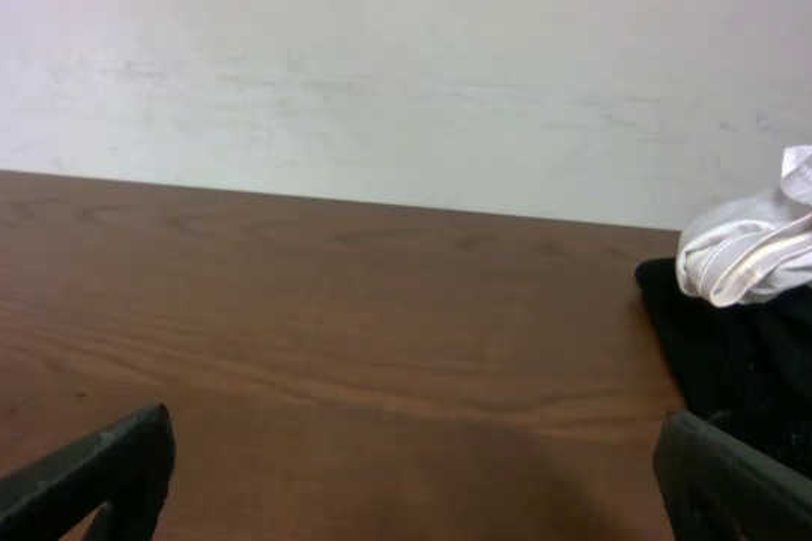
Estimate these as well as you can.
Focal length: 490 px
[request] Please report the left/right offset of the garment located at (808, 233) from the gripper.
[reply] Best guess: 22 centimeters right.
[request] How deep is the garment located at (808, 233) relative to the fingertips, in the gripper's pointing direction?
[reply] That'd be 19 centimeters.
